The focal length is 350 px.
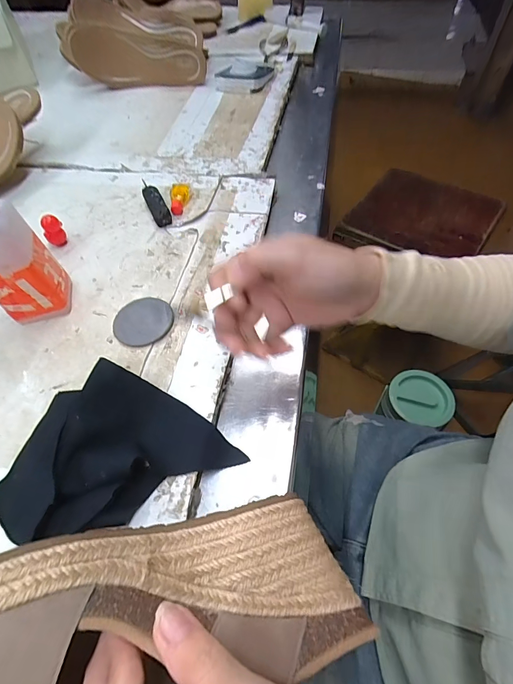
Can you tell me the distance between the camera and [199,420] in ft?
0.945

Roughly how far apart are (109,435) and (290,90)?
0.653 m

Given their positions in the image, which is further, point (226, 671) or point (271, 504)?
point (271, 504)

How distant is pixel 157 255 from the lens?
40.1 centimetres

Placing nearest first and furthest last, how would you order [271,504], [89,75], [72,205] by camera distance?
[271,504] → [72,205] → [89,75]

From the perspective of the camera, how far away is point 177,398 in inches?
11.74

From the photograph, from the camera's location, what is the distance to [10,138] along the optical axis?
1.535 feet

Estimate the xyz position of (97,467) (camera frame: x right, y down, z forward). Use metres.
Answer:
(-0.112, 0.088, 0.247)

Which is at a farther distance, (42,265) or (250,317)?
(42,265)

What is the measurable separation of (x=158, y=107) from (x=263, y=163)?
25.1cm

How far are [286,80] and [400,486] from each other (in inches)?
26.60

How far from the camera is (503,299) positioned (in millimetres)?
282

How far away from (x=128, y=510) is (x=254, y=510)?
94mm

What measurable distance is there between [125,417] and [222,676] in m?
0.175

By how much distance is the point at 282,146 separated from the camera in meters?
0.539

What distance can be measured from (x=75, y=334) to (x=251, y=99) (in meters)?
0.499

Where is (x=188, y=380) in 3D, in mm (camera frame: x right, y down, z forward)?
(-60, 34, 310)

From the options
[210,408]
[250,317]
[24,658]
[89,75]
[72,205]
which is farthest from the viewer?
[89,75]

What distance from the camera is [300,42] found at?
2.466 ft

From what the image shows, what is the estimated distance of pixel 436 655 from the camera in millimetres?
263

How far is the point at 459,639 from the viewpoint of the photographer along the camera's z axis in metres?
0.255

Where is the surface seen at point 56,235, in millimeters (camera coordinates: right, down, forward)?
(-232, -124, 408)

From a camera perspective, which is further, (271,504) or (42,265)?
(42,265)
